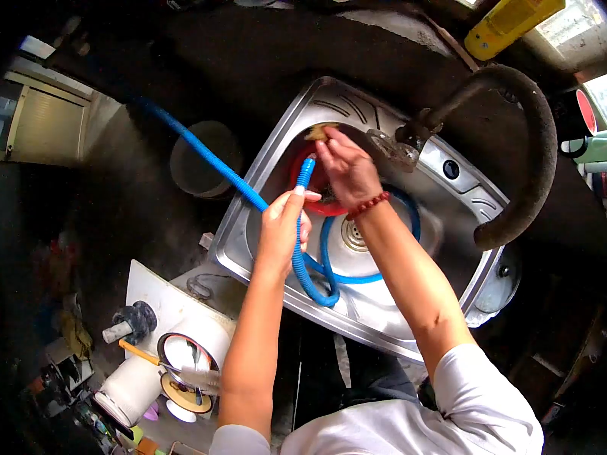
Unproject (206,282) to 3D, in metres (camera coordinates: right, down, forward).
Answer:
(-0.353, 0.194, 0.772)

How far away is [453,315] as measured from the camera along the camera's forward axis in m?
0.261

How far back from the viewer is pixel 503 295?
642 millimetres

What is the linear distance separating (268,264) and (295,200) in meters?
0.093

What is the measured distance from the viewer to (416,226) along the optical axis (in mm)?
559

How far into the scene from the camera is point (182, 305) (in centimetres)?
57.0

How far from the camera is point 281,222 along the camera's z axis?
0.985ft

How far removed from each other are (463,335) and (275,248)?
0.282 meters

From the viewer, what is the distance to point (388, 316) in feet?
1.751

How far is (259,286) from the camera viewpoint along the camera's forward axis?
0.290m

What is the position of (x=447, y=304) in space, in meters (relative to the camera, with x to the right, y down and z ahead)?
(0.203, 0.109, 0.272)

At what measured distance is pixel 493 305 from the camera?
660 mm

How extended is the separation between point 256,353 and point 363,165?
11.78 inches

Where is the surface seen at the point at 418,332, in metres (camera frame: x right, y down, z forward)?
(0.169, 0.157, 0.291)

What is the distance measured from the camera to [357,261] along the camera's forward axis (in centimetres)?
58.2
